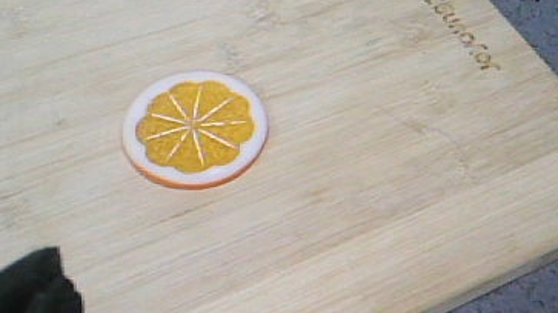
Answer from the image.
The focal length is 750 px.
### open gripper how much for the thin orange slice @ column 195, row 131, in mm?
56 mm

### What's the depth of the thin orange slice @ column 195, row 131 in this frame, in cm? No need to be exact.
Roughly 30 cm.

